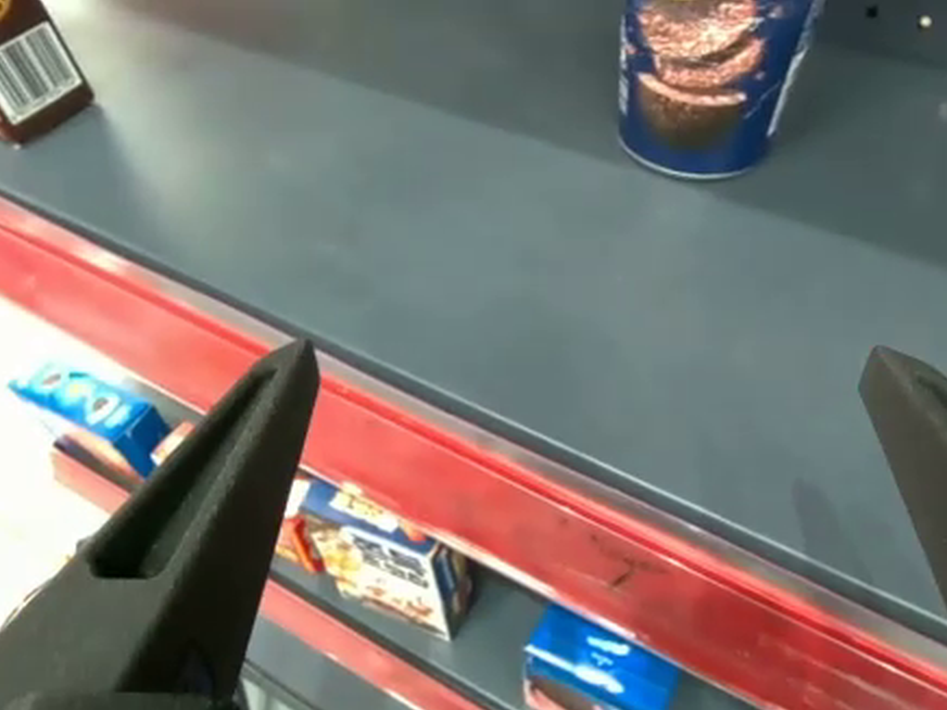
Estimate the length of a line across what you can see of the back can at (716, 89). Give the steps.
True size ~ 6.2 cm
Edges: (620, 89), (789, 89)
Apparent size = 789 - 620 = 169 px
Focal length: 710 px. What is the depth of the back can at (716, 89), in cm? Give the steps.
Distance from the camera = focal length * true size / apparent size = 710 * 6.2 / 169 = 26.0 cm
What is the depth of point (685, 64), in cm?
24.7
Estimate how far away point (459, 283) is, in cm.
24.3
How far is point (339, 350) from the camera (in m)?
0.226
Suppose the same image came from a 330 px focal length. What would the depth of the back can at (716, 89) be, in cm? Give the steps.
Distance from the camera = focal length * true size / apparent size = 330 * 6.2 / 169 = 12.1 cm
